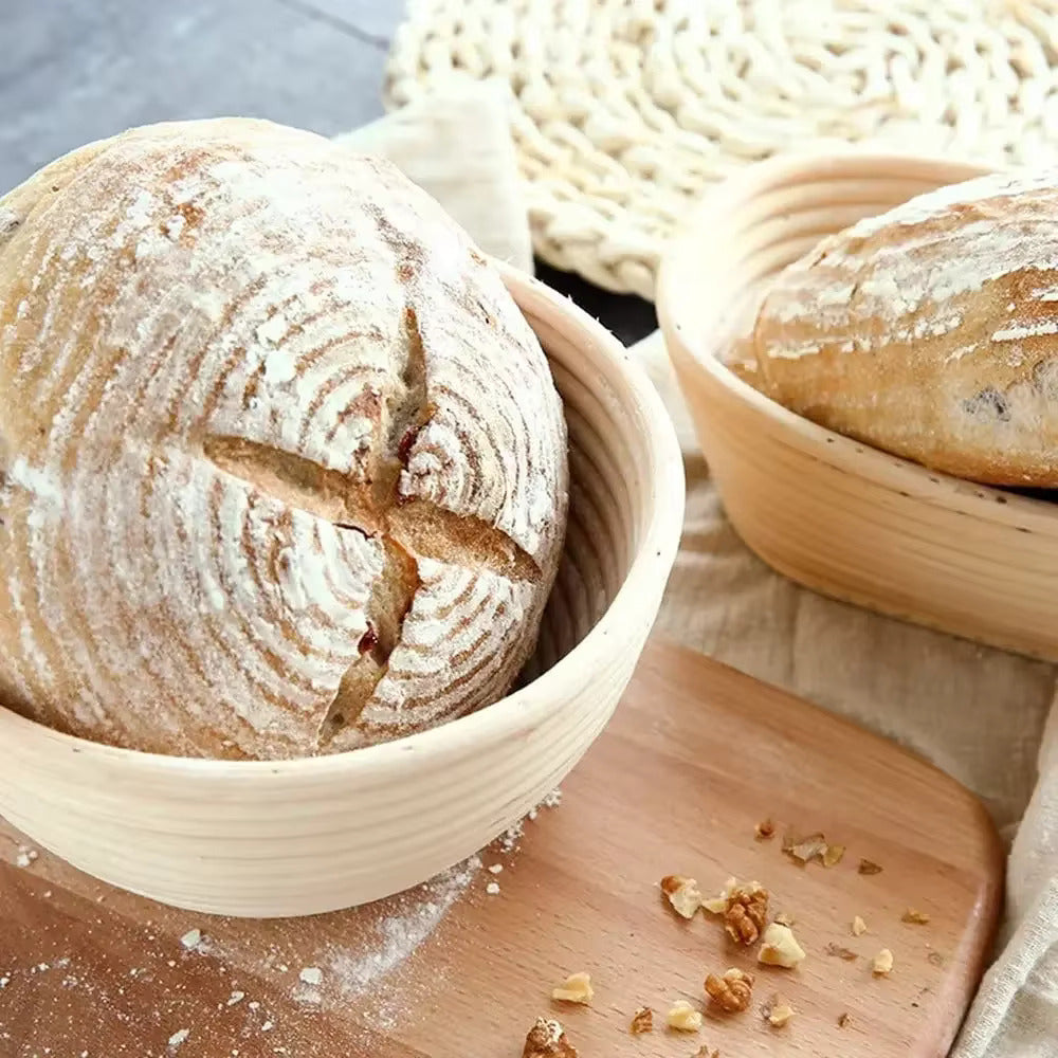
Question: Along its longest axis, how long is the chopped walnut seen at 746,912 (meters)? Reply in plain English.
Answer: Approximately 0.018 meters.

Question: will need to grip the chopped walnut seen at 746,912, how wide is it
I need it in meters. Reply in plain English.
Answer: Around 0.012 meters across.

